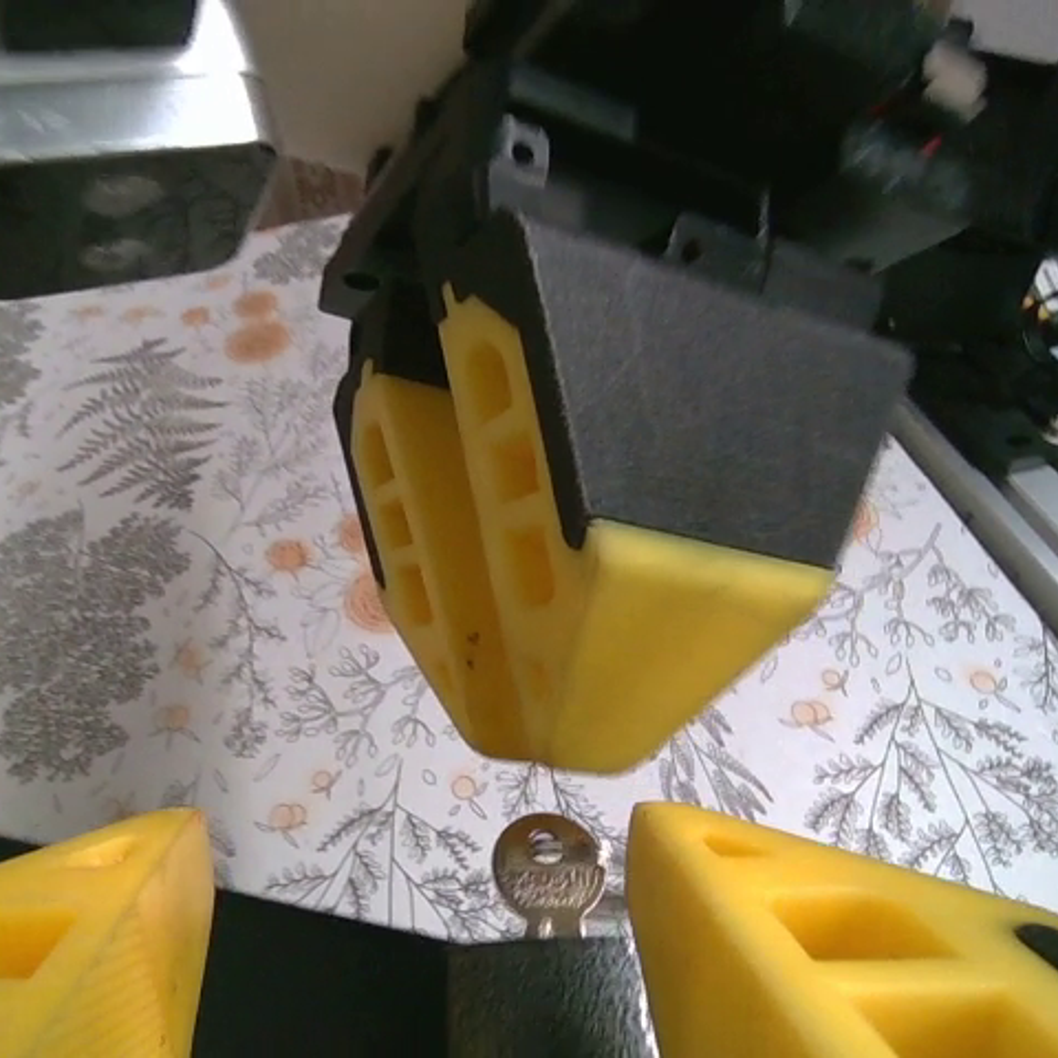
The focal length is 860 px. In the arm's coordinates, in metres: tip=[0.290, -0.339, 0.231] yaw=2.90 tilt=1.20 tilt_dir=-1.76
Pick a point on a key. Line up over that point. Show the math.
Key: at (549, 867)
Spot straight below the gripper: (450, 931)
Error right in the picture ≈ 0.014 m
Error up in the picture ≈ 0.009 m
Picture right, in the arm's axes = (cos(yaw), sin(yaw)) = (cos(2.90), sin(2.90)) = (-0.971, 0.239)
Picture up, in the arm's axes = (-sin(yaw), cos(yaw)) = (-0.239, -0.971)
Move = error right * picture right + error up * picture up = 0.014 * (-0.971, 0.239) + 0.009 * (-0.239, -0.971) = (-0.016, -0.005) m
New position = tip + move = (0.290, -0.339) + (-0.016, -0.005) = (0.274, -0.344) m
Length of the move = sqrt((-0.016)^2 + (-0.005)^2) = 0.017 m
Lined up already (within 0.02 m)? 0.017 < 0.02, so yes
